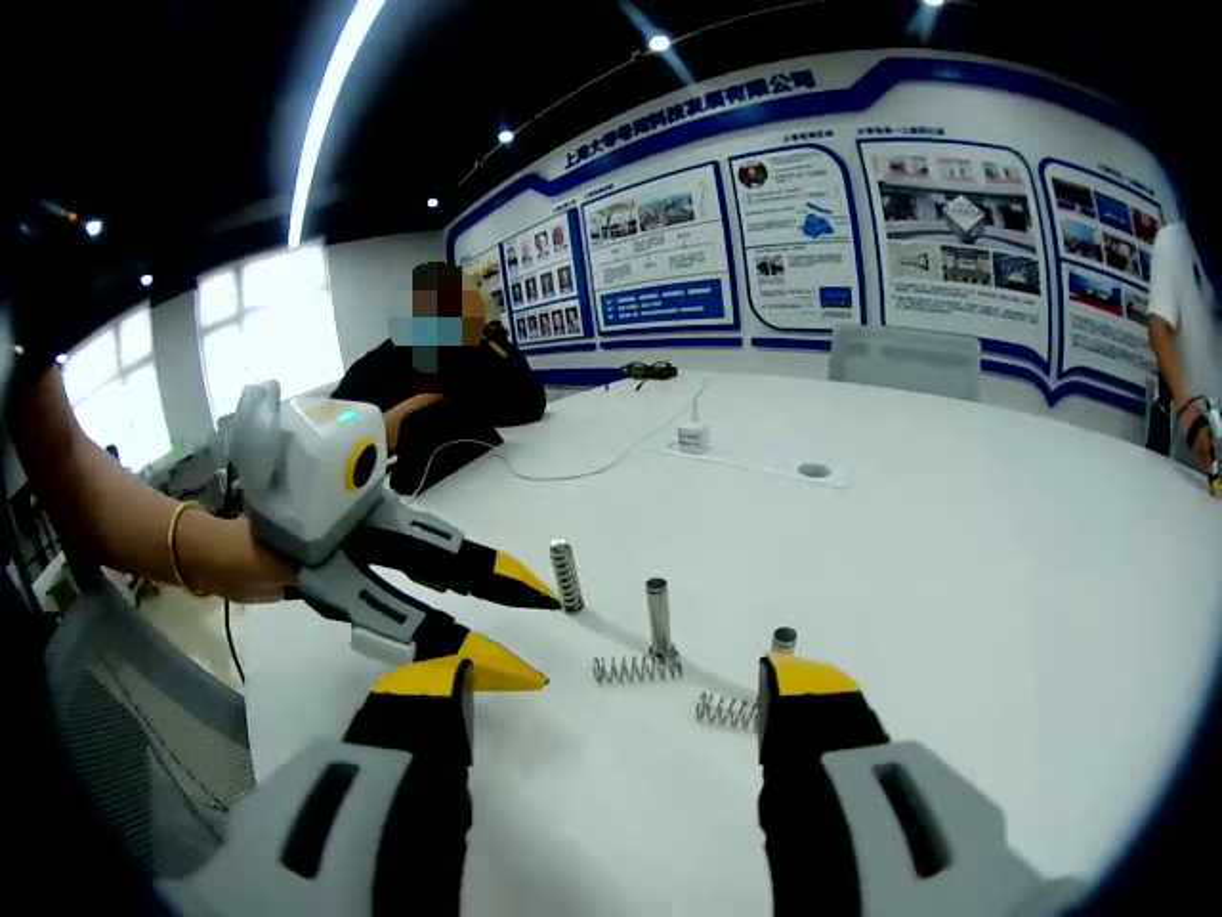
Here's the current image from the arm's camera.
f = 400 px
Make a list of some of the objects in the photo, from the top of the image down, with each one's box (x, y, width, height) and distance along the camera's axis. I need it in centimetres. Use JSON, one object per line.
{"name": "gray mesh chair", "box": [829, 325, 152, 76], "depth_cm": 86.2}
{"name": "black eyeglasses", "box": [621, 361, 57, 29], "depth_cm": 113.1}
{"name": "white power adapter", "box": [678, 397, 32, 58], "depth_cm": 52.7}
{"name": "metal spring", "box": [550, 539, 34, 74], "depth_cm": 26.4}
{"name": "metal cylinder pin", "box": [645, 577, 31, 80], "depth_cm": 22.3}
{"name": "metal cylinder pin", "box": [771, 627, 27, 28], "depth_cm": 15.8}
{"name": "metal spring", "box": [592, 653, 92, 31], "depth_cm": 22.1}
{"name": "metal spring", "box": [695, 692, 63, 40], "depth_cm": 18.7}

